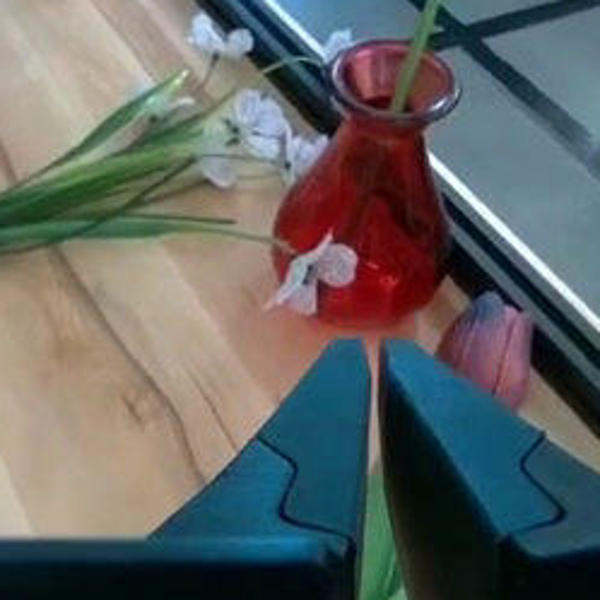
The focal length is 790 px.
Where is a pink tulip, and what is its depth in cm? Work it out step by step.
Location: (487, 345)
Edge pixels: (457, 321), (531, 366)
Size in pixels = sqrt((531 - 457)^2 + (366 - 321)^2) = 87 px
Real size ≈ 2.9 cm
Distance from the camera = focal length * real size / size in pixels = 790 * 2.9 / 87 = 26.3 cm
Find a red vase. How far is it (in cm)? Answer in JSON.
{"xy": [367, 206], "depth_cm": 26.4}
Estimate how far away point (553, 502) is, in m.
0.063
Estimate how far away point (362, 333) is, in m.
0.302
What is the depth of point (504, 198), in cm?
158.1
